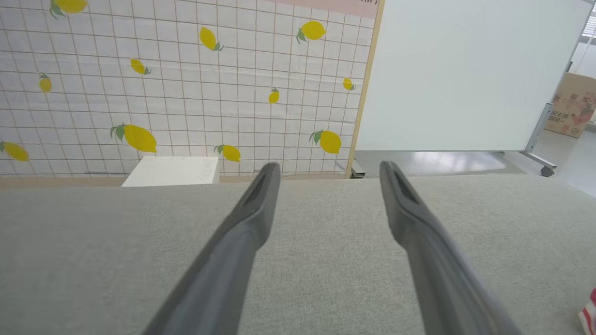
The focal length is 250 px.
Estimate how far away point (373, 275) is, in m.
0.231
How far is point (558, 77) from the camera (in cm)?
127.2
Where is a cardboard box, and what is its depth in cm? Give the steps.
Location: (581, 90)
Edges: (561, 133), (588, 77)
Apparent size = sqrt((588 - 561)^2 + (133 - 77)^2) = 62 px
Physical size: about 47.8 cm
Distance from the camera = focal length * physical size / apparent size = 250 * 47.8 / 62 = 192.7 cm
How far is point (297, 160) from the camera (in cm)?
91.2
